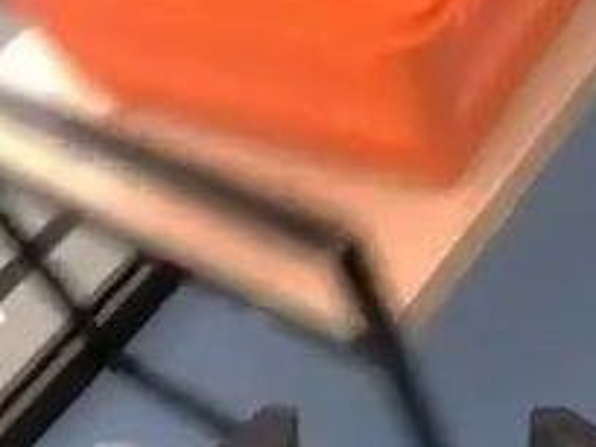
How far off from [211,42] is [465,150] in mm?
65

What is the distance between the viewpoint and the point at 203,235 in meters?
0.246

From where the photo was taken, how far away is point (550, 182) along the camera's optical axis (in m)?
0.422

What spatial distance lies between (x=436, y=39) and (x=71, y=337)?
0.941 feet

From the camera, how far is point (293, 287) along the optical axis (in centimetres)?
22.5

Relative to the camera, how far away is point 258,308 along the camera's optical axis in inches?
9.22

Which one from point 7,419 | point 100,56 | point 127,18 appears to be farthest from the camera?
point 7,419

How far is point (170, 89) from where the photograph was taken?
25.6 centimetres

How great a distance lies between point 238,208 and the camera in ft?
0.660

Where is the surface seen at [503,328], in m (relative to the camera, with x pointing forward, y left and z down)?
(0.378, -0.083, 0.043)

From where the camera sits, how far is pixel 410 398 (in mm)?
221

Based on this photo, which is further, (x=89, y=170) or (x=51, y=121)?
(x=89, y=170)

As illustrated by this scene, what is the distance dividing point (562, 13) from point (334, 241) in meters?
0.108

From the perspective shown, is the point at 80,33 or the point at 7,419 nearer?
the point at 80,33

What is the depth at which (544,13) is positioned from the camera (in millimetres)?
236

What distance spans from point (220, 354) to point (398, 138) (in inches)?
8.63

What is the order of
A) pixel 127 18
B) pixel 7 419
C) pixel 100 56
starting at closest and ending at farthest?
pixel 127 18, pixel 100 56, pixel 7 419

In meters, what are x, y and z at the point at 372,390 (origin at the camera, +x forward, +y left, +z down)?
(0.377, -0.030, 0.067)

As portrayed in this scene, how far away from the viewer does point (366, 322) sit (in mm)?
200

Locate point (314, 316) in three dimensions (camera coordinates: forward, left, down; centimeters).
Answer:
(21.7, -0.4, 2.2)

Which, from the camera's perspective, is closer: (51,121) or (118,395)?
(51,121)

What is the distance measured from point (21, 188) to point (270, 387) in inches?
5.68
